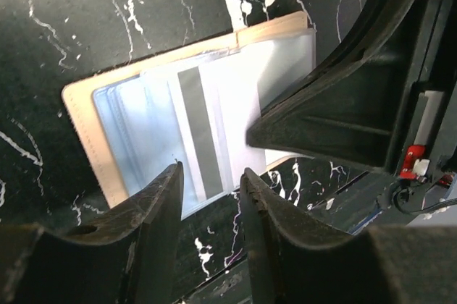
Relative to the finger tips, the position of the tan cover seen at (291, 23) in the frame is higher.
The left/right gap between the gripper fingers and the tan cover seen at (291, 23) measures 2.1 inches right.
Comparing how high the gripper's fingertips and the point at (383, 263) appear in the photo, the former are higher.
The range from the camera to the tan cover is 8.0 inches.
